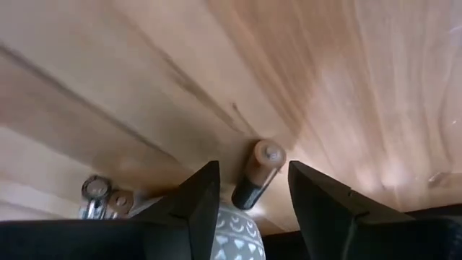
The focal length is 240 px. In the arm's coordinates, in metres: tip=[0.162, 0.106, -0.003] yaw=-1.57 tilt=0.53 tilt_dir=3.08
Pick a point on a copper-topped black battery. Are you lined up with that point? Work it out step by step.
Copper-topped black battery: pixel (256, 175)
Where the gripper would land: (258, 170)
Error right in the image ≈ -0.001 m
Error up in the image ≈ 0.002 m
Image right, in the arm's axes = (cos(yaw), sin(yaw)) = (cos(-1.57), sin(-1.57)) = (0.001, -1.000)
Image up, in the arm's axes = (-sin(yaw), cos(yaw)) = (1.000, 0.001)
Move = error right * image right + error up * image up = -0.001 * (0.001, -1.000) + 0.002 * (1.000, 0.001) = (0.002, 0.001) m
Goal = tip + move = (0.162, 0.106) + (0.002, 0.001) = (0.164, 0.107) m
Distance to move = sqrt(0.002^2 + 0.001^2) = 0.002 m
Lined up (within 0.02 m)? 0.002 < 0.02, so yes
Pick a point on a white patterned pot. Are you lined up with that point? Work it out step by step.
White patterned pot: pixel (238, 230)
Where the gripper would land: (258, 170)
Error right in the image ≈ -0.008 m
Error up in the image ≈ -0.039 m
Image right, in the arm's axes = (cos(yaw), sin(yaw)) = (cos(-1.57), sin(-1.57)) = (0.001, -1.000)
Image up, in the arm's axes = (-sin(yaw), cos(yaw)) = (1.000, 0.001)
Move = error right * image right + error up * image up = -0.008 * (0.001, -1.000) + (-0.039) * (1.000, 0.001) = (-0.039, 0.008) m
Goal = tip + move = (0.162, 0.106) + (-0.039, 0.008) = (0.123, 0.114) m
Distance to move = sqrt((-0.039)^2 + 0.008^2) = 0.040 m
Lined up (within 0.02 m)? 0.040 >= 0.02, so no
